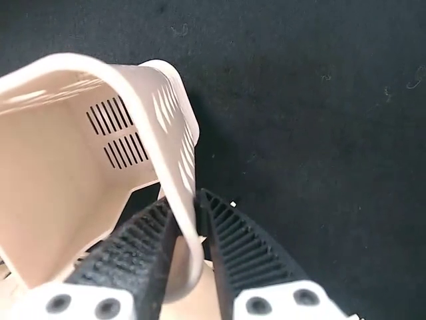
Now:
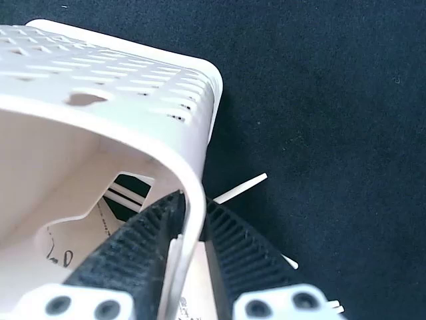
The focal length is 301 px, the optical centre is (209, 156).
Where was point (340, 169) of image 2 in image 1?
[308, 174]
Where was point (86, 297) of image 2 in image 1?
on the gripper
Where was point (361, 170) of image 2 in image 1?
[329, 169]
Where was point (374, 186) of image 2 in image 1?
[348, 181]
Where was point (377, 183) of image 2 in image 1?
[349, 177]
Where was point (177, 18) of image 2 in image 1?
hidden
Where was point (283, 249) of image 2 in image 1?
hidden
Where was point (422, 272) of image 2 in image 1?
out of view
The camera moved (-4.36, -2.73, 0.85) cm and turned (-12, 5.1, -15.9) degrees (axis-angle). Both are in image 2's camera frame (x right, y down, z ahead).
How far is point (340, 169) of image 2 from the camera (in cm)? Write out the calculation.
Same point in image 1: (308, 174)
Lens distortion: small
With the camera's turn undone = (308, 174) rotated by (12, -5.1, 15.9) degrees = (280, 134)
Disparity in x = 280 - 340 = -60 px
Pixels from centre = 280 - 209 = 71 px
Depth = (focal length * move right - pixels from centre * move ahead) / disparity = (301 * (-4.36) - 71 * 0.85) / (-60) = (-1312.36 - 60.35) / (-60) = -1372.71 / (-60) = 22.9 cm
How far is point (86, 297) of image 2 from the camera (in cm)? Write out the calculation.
Same point in image 1: it moves with the camera, so can't triangulate
Estimated depth: about 7.4 cm
